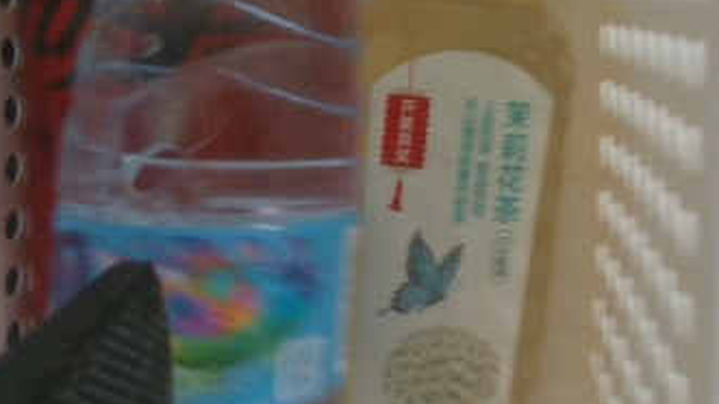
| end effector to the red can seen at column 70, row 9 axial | 13 centimetres |
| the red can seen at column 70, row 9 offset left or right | Left by 10 centimetres |
